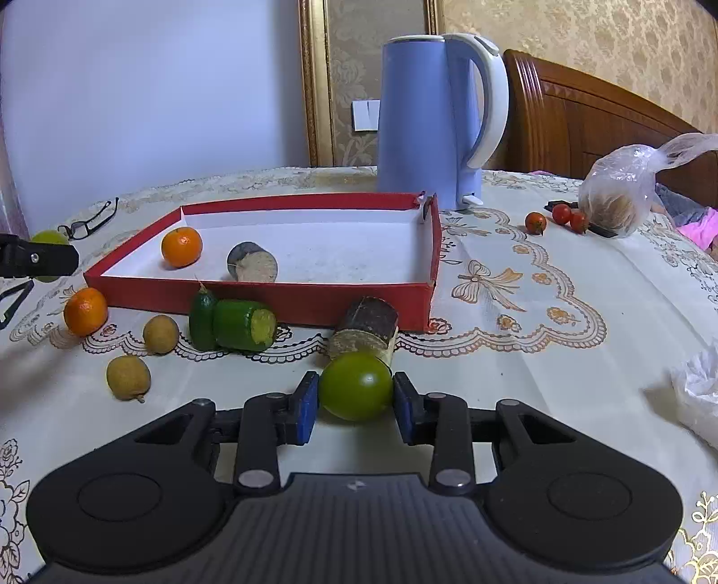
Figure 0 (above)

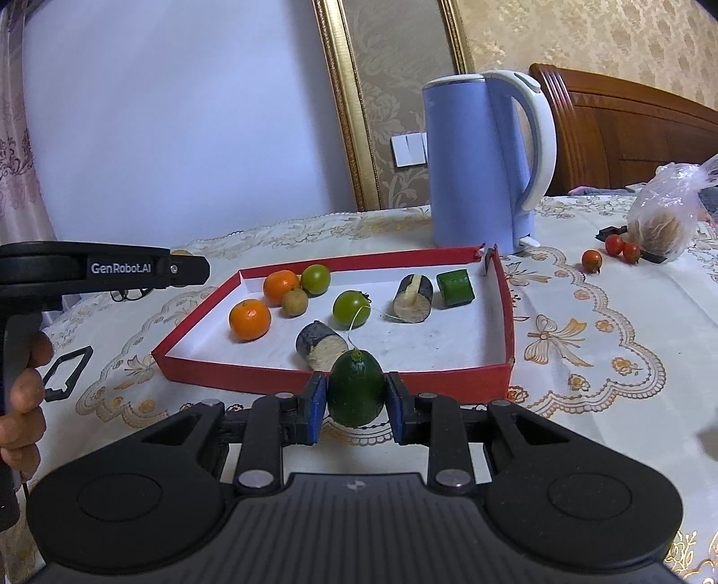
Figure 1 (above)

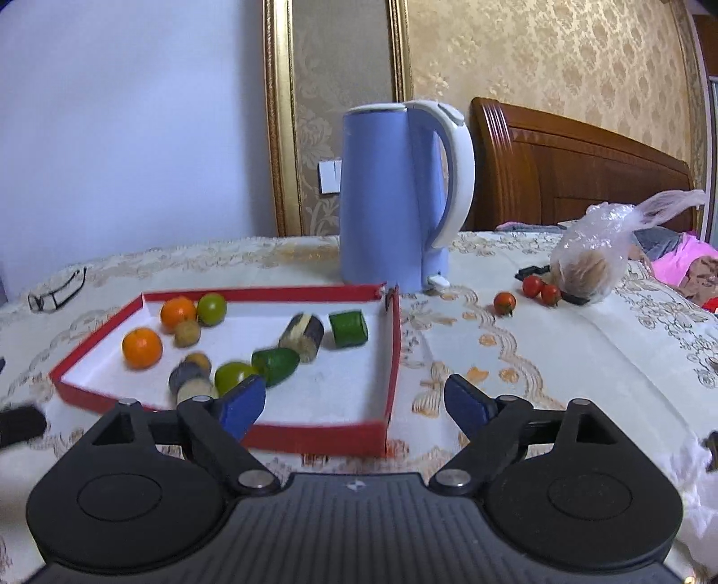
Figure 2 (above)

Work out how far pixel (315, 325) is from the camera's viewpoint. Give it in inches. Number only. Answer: 11.6
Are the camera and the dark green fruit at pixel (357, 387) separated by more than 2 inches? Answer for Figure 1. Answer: yep
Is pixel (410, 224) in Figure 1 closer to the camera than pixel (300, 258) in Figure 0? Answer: nope
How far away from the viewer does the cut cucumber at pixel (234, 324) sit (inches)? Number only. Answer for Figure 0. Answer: 7.6
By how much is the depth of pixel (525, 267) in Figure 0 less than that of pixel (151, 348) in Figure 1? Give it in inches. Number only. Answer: 3.3
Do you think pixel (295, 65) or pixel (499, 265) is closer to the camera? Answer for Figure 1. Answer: pixel (499, 265)
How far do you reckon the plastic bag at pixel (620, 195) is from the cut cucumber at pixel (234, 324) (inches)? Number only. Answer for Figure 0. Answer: 16.9
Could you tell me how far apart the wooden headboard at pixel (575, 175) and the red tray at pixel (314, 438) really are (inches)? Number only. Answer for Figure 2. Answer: 50.3
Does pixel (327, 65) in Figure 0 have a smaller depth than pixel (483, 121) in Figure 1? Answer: nope
